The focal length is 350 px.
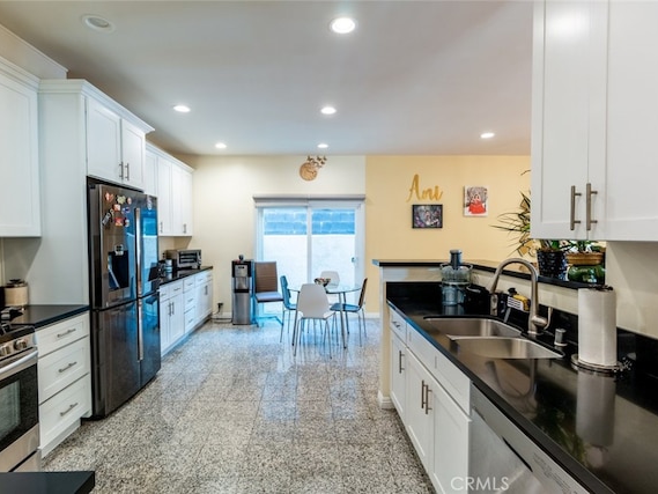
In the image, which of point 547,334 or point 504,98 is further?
point 504,98

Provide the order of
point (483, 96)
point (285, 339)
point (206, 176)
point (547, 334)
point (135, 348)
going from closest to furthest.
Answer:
point (547, 334) → point (135, 348) → point (483, 96) → point (285, 339) → point (206, 176)

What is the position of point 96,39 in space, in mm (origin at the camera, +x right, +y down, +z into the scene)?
(-1550, -1378, 2246)

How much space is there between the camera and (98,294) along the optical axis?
7.89 feet

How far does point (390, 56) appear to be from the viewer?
8.33 ft

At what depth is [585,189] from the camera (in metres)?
1.17

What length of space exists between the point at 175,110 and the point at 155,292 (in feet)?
6.08

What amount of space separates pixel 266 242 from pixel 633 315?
4.89 meters

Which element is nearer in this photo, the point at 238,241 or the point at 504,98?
the point at 504,98

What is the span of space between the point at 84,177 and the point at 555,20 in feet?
9.14

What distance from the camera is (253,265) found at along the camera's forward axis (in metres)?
5.28

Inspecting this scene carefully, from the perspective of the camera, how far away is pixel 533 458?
0.94 m

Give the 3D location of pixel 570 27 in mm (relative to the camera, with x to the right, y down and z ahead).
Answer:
(842, -769, 1263)

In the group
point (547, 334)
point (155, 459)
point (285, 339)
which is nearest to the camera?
point (547, 334)

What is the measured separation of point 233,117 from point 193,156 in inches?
84.4

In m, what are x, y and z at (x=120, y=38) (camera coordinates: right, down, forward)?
(-1.38, -1.37, 2.23)

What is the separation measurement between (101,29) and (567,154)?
8.70 ft

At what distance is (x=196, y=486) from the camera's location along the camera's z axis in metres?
1.88

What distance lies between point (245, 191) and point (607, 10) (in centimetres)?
500

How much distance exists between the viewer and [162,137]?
453cm

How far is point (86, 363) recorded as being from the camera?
7.72 feet

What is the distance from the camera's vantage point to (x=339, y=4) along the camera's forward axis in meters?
1.96

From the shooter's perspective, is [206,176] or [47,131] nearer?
[47,131]
